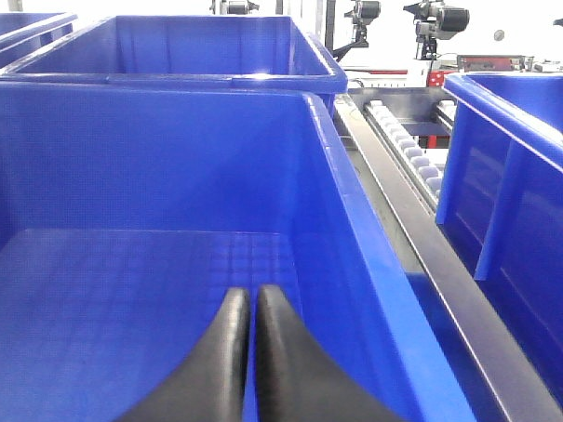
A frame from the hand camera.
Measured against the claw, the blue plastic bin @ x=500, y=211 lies right.
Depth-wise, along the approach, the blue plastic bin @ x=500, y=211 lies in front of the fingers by 25.7 cm.
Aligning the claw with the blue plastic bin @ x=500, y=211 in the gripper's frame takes 21.1 cm right and 7.9 cm down.
